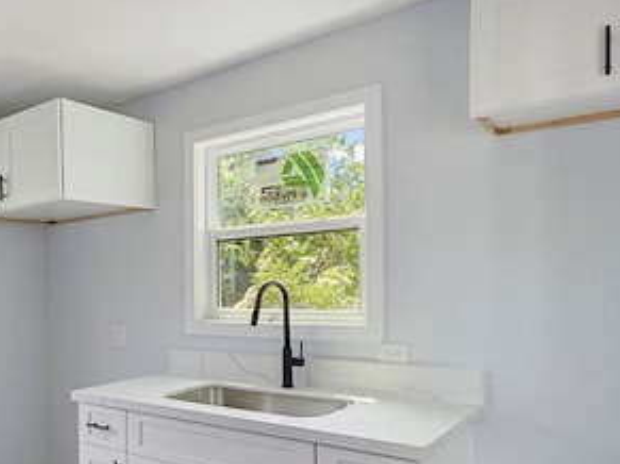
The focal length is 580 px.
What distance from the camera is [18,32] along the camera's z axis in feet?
7.43

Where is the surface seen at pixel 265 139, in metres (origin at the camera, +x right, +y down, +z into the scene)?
(-0.24, -0.44, 2.82)

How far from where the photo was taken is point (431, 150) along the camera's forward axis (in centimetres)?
235

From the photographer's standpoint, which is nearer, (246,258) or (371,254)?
(371,254)

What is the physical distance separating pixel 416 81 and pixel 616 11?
725mm

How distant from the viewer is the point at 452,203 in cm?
231

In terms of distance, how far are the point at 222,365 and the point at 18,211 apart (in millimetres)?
1374

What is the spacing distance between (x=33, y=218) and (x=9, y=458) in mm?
1475

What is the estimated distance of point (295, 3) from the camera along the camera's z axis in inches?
89.6

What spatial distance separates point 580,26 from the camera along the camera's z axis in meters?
1.84

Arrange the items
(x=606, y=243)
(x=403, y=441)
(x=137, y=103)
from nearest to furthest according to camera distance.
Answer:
1. (x=403, y=441)
2. (x=606, y=243)
3. (x=137, y=103)

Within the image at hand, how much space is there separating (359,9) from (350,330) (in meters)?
1.27

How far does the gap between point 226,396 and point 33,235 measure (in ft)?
5.77

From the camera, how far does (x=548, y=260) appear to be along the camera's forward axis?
7.04 feet

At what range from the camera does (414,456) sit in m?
1.67

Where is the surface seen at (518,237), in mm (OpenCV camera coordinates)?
(688, 26, 2195)

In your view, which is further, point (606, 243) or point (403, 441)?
point (606, 243)

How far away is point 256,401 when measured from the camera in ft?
8.33

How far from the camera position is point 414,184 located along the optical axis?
2.38 metres

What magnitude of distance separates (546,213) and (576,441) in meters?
0.75

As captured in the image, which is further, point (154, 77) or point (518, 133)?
point (154, 77)

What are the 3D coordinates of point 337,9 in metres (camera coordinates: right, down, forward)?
(0.08, -0.86, 2.37)

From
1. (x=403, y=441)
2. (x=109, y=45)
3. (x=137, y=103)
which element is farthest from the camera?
(x=137, y=103)
